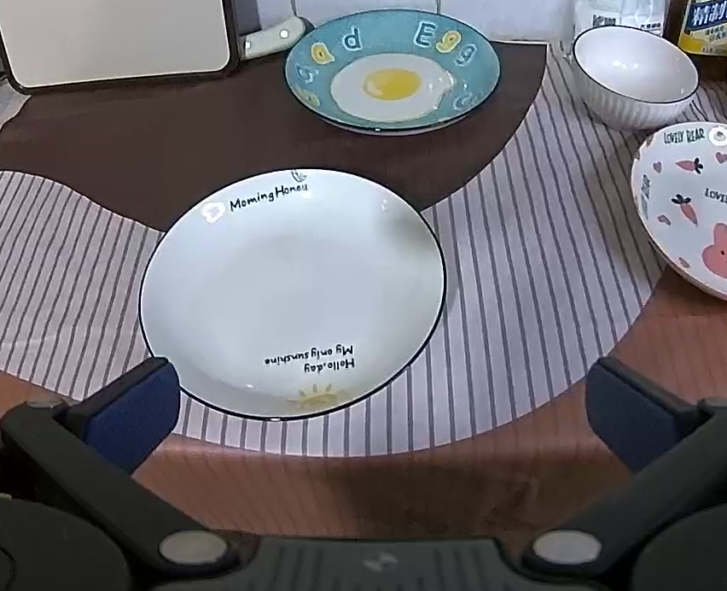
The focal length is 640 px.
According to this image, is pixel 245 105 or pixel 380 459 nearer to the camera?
pixel 380 459

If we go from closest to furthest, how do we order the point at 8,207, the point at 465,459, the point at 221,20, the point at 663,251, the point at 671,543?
the point at 671,543 → the point at 465,459 → the point at 663,251 → the point at 8,207 → the point at 221,20

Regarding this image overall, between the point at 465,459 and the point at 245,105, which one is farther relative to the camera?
the point at 245,105

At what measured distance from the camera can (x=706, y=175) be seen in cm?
48.4

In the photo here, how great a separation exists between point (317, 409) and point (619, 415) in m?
0.275

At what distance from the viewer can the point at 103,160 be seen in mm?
546

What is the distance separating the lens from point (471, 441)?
376 millimetres

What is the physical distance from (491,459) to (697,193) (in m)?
0.288

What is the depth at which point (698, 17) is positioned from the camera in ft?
1.713

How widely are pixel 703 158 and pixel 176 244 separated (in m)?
0.442

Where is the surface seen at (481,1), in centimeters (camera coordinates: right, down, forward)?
(12.4, -30.3, 60.3)

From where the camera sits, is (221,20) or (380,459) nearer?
(380,459)

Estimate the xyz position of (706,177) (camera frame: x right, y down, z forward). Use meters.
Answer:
(0.294, -0.094, 0.482)

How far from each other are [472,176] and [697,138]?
207 mm

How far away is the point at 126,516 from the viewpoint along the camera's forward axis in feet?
0.228

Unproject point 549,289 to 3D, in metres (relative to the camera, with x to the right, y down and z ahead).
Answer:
(0.132, -0.003, 0.438)

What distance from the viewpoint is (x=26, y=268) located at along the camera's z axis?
18.70 inches

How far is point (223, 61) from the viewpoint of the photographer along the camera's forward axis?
59.6 cm

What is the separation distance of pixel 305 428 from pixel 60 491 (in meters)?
0.317

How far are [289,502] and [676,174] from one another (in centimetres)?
39.9

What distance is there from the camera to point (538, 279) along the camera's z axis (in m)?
0.442

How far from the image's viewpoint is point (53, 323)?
0.441 metres

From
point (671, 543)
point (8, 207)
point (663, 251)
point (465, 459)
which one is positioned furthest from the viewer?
point (8, 207)
